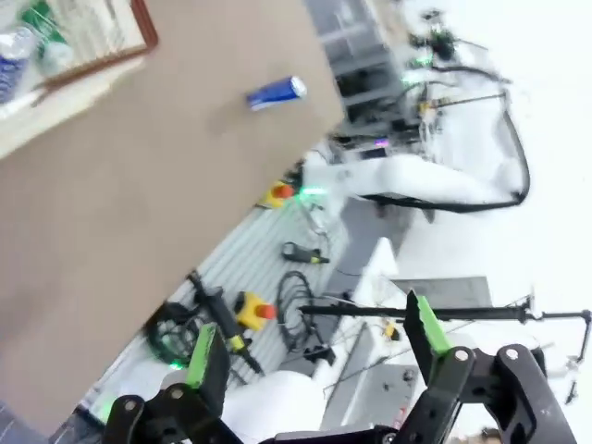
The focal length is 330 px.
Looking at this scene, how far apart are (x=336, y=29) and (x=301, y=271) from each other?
10.762 feet

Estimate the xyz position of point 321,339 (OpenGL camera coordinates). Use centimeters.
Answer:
(6.1, -32.8, -103.7)

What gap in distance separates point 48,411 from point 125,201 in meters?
0.348

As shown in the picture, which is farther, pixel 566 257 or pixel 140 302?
pixel 566 257

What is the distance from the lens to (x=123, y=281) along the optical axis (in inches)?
18.46

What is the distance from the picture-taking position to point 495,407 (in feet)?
0.293

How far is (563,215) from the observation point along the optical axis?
2.795 m

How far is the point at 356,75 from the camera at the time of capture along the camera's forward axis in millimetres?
2724

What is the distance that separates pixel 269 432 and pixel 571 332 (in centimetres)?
252.5

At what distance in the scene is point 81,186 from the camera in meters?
0.412

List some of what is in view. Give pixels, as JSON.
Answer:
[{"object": "green can", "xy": [41, 19]}]

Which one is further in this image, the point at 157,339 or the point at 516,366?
the point at 157,339

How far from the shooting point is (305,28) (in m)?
0.927

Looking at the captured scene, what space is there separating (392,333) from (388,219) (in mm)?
2855

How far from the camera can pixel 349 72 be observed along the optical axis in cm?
273.1

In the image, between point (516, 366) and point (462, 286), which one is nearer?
point (516, 366)

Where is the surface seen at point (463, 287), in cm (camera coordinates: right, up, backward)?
(55.9, -17.1, -105.9)

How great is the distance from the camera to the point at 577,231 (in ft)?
8.258
